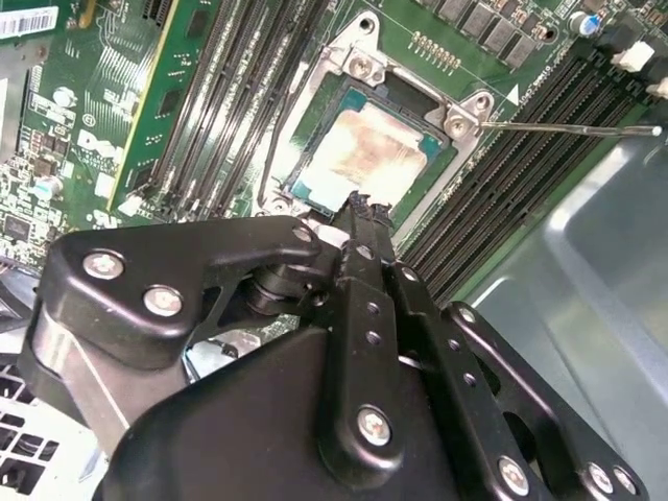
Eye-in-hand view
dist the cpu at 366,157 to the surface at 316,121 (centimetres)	2.5
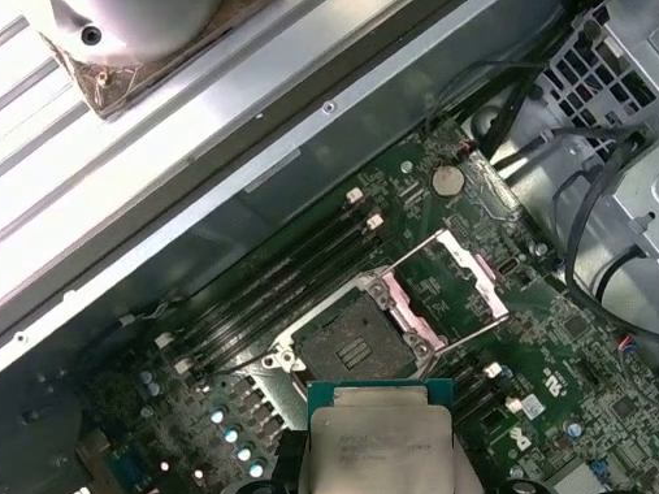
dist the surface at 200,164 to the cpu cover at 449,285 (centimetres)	19.2
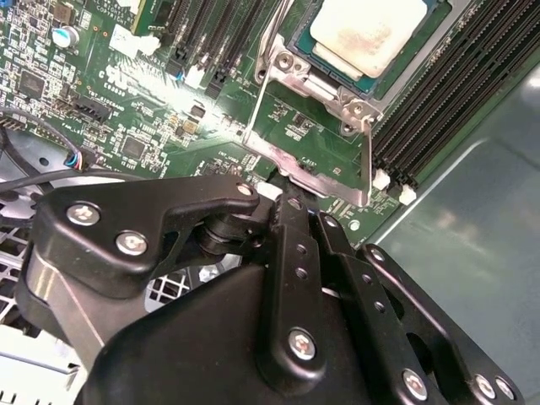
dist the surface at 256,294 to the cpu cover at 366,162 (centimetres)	13.0
